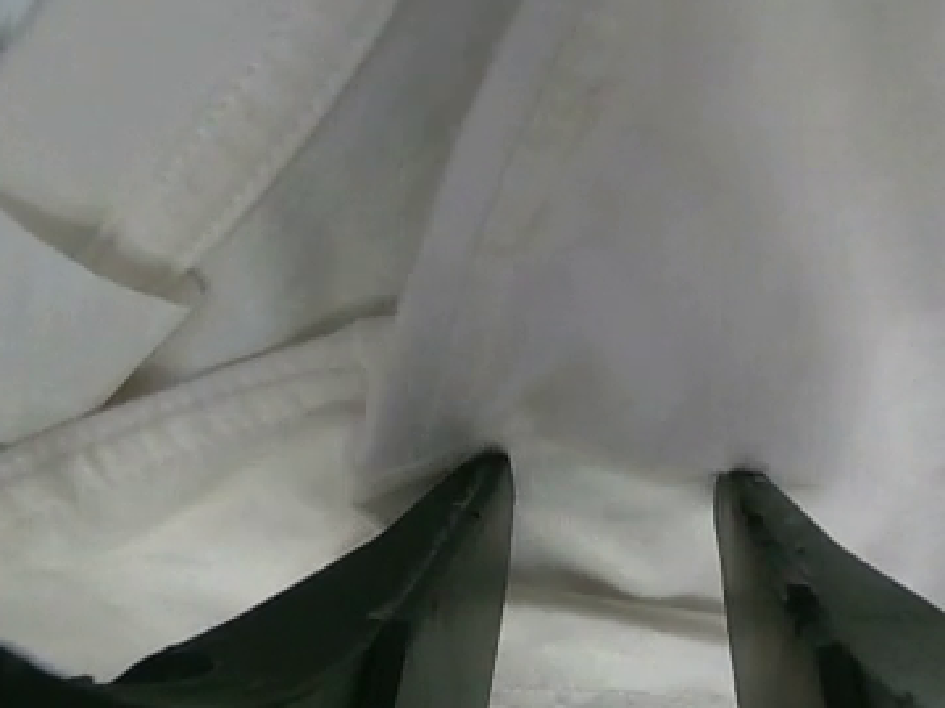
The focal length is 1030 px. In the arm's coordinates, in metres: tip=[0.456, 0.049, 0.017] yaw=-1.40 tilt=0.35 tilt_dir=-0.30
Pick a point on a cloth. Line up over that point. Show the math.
Cloth: pixel (843, 180)
Spot straight below the gripper: (609, 479)
Error right in the picture ~ 0.030 m
Error up in the picture ~ 0.045 m
Picture right, in the arm's axes = (cos(yaw), sin(yaw)) = (cos(-1.40), sin(-1.40)) = (0.170, -0.985)
Picture up, in the arm's axes = (-sin(yaw), cos(yaw)) = (0.985, 0.170)
Move = error right * picture right + error up * picture up = 0.030 * (0.170, -0.985) + 0.045 * (0.985, 0.170) = (0.049, -0.022) m
Goal = tip + move = (0.456, 0.049) + (0.049, -0.022) = (0.505, 0.027) m
Length of the move = sqrt(0.049**2 + (-0.022)**2) = 0.054 m
Lined up before the move (within 0.02 m)? 0.054 >= 0.02, so no
